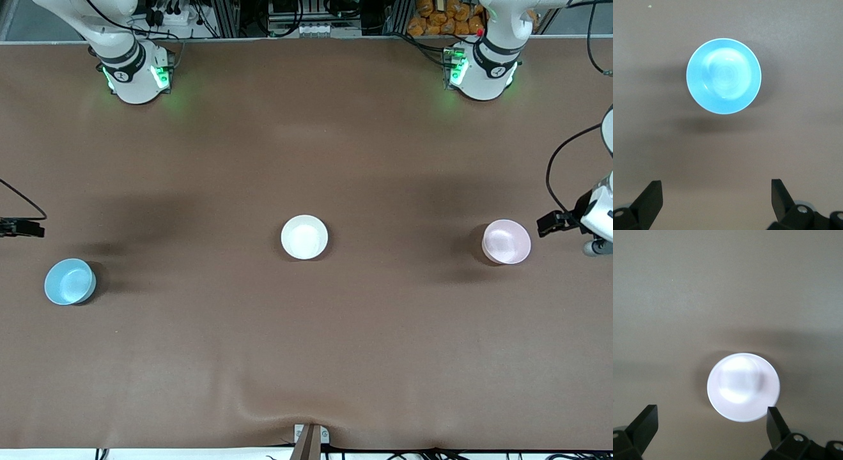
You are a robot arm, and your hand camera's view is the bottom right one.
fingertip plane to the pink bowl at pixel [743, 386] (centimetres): 18.4
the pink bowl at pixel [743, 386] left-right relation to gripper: right
